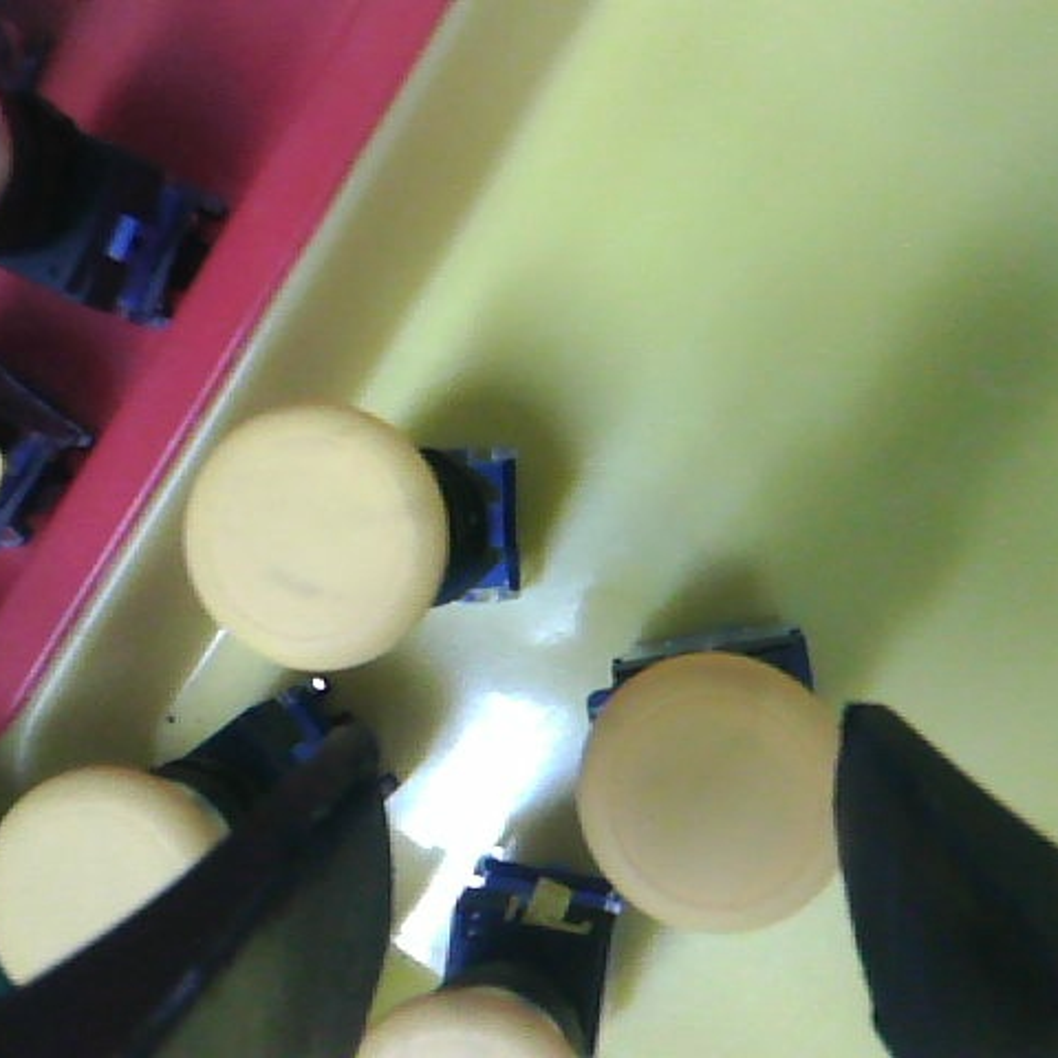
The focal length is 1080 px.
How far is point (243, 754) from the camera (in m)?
0.195
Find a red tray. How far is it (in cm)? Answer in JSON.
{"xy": [256, 100], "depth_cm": 23.3}
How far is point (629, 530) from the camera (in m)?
0.227
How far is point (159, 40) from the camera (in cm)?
23.5
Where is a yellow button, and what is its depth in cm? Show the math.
Position in the image: (706, 781)
Edges: (707, 653), (707, 929)
Span in the image = 929 − 653 = 276 px
Actual span ≈ 3.8 cm
Depth = focal length × actual span / span in the image = 1080 × 3.8 / 276 = 14.9 cm
